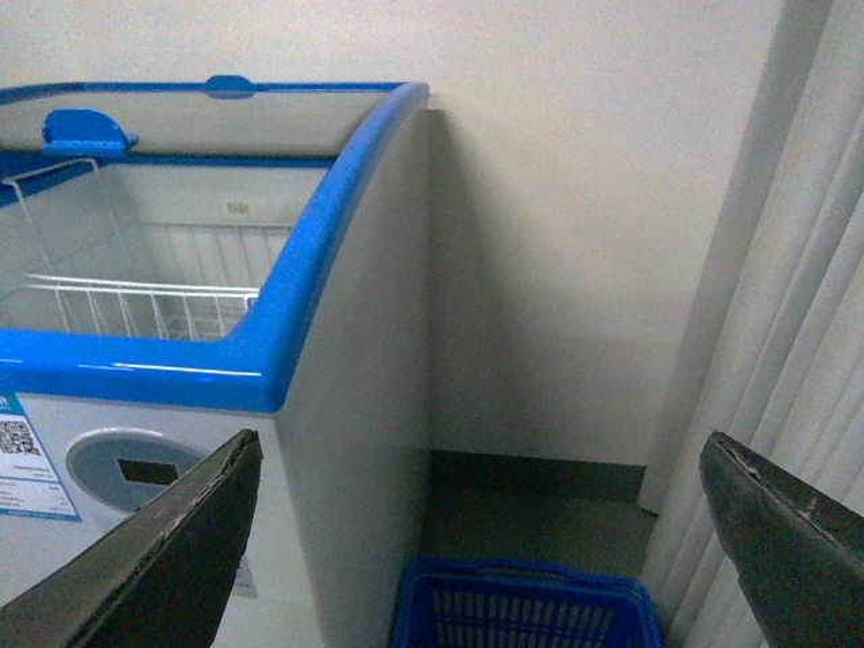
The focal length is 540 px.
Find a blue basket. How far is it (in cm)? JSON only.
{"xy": [483, 604], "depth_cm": 74.0}
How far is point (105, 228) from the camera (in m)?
0.771
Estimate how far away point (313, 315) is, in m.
0.312
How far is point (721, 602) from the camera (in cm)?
62.3
